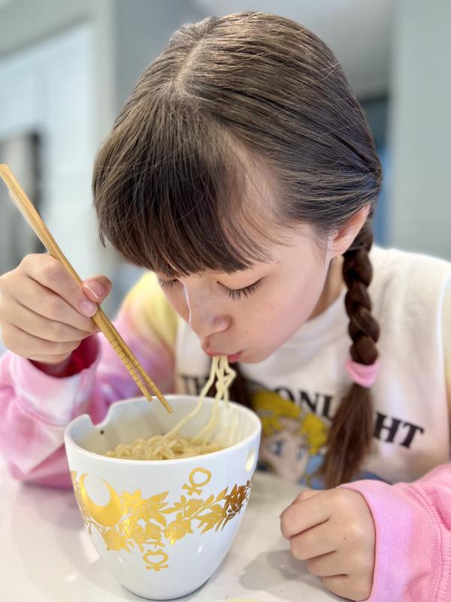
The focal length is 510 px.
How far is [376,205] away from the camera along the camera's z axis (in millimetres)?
614

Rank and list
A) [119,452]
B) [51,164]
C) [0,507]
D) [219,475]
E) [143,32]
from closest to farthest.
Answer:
[219,475] < [119,452] < [0,507] < [143,32] < [51,164]

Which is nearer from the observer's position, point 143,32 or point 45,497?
point 45,497

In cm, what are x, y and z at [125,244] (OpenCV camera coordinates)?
(-9, -5, 49)

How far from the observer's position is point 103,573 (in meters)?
0.46

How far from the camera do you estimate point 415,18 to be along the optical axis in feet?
6.59

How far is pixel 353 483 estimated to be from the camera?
1.58 ft

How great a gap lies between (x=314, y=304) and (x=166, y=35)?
235cm

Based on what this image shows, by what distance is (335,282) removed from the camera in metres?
0.70

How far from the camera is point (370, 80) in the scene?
12.0ft

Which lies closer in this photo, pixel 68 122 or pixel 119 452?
pixel 119 452

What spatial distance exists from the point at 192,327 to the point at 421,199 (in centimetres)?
173

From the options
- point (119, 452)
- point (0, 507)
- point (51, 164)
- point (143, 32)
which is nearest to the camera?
point (119, 452)

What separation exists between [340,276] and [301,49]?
32 cm

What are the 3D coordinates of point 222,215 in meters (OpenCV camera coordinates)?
(0.00, -0.07, 0.43)

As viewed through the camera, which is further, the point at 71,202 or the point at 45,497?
the point at 71,202

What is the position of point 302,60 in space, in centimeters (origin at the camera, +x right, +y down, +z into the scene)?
(7, -22, 46)

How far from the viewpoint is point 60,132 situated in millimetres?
2756

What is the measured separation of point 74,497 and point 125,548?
0.23 m

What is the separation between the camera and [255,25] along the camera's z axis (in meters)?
0.48

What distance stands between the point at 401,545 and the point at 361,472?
218 millimetres

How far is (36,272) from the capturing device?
20.2 inches

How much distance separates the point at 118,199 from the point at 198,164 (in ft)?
0.28
